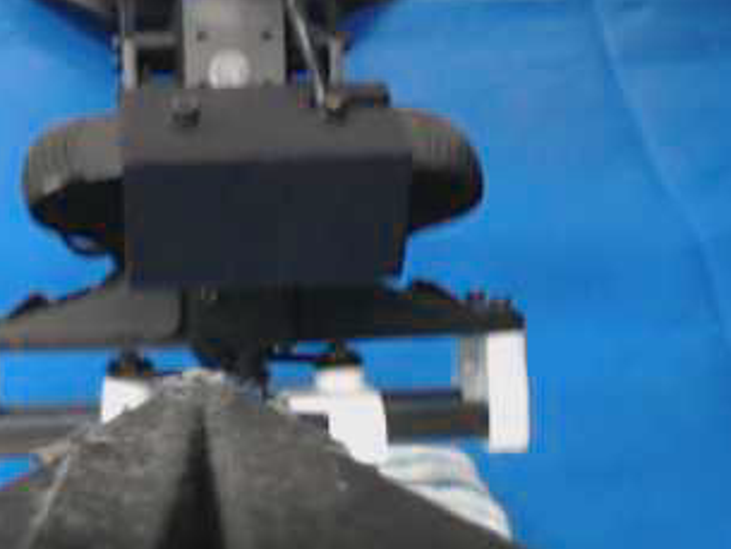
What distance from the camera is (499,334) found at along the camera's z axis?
0.39m

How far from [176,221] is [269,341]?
0.195 feet

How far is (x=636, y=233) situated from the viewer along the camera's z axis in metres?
0.64

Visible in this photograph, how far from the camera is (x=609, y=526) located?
502mm

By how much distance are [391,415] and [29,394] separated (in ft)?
0.64

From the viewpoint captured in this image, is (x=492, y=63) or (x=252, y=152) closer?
(x=252, y=152)

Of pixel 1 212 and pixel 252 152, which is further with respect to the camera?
pixel 1 212

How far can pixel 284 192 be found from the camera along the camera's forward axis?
329mm

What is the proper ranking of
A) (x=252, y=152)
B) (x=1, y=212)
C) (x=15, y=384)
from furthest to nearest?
(x=1, y=212), (x=15, y=384), (x=252, y=152)

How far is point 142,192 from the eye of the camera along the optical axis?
32.4 centimetres

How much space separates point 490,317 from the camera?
39.0cm

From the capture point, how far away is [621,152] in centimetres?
68.3

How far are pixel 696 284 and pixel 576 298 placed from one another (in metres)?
0.05

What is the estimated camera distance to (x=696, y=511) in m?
0.51

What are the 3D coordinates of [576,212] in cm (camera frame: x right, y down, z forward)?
(8.5, -2.5, 64.6)

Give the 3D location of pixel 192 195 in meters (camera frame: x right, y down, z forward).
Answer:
(-0.036, -0.017, 0.326)

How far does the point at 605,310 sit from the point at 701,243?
0.205ft

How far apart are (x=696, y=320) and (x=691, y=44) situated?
21.2 cm

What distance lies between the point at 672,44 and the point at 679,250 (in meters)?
0.17

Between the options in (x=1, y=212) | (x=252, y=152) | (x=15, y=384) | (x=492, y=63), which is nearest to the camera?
(x=252, y=152)

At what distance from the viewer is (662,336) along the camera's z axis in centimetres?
58.4

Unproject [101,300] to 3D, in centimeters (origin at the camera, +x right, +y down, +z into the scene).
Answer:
(-6.5, 0.6, 38.2)

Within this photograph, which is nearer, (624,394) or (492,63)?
(624,394)
